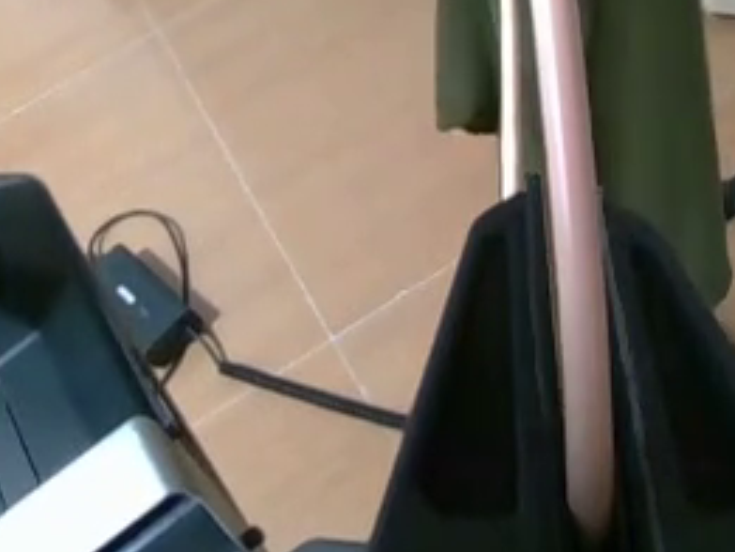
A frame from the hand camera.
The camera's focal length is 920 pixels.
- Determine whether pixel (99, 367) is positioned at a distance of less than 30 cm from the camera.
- No.
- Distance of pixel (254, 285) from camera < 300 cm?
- Yes.
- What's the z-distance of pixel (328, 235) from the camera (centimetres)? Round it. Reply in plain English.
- The range from the camera to pixel (328, 235) is 141 cm.
